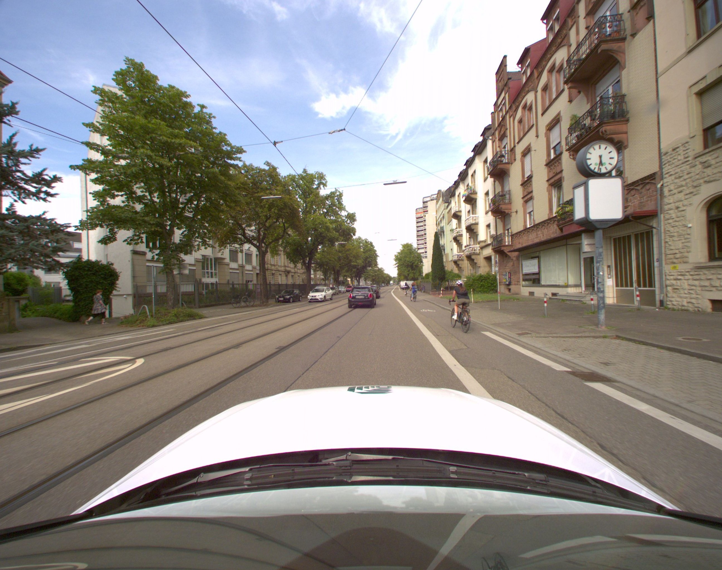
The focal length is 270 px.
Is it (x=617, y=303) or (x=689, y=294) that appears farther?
(x=617, y=303)

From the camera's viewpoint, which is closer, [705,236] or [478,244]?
[705,236]

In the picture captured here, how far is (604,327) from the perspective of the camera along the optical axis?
24.5 ft

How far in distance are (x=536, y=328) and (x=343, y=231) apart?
29788mm

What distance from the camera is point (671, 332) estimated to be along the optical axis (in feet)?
20.5

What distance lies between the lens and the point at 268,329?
31.1ft

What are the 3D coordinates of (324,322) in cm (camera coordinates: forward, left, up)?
(1075, 166, -155)

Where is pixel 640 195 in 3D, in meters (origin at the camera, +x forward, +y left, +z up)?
(10.87, -11.04, 3.48)

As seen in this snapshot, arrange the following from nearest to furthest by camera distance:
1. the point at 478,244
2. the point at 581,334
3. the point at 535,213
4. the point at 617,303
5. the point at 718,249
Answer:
the point at 581,334 → the point at 718,249 → the point at 617,303 → the point at 535,213 → the point at 478,244

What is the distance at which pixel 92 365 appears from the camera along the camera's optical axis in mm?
5483

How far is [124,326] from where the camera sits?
12.7m

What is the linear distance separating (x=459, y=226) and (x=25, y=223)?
137 feet

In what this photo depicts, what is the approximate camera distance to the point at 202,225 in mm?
18629

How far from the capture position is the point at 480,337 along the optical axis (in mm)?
7762

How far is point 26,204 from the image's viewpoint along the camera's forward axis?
11.9 m

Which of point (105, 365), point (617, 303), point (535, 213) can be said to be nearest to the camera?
point (105, 365)

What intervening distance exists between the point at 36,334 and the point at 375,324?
13.5m

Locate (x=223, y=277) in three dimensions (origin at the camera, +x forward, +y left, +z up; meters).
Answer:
(34.75, 18.32, 0.77)

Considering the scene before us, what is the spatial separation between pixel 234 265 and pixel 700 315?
1599 inches

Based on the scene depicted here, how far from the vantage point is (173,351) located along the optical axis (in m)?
6.58

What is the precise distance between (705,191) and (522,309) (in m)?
6.63

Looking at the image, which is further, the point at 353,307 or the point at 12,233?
the point at 353,307

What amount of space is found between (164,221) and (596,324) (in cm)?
1904
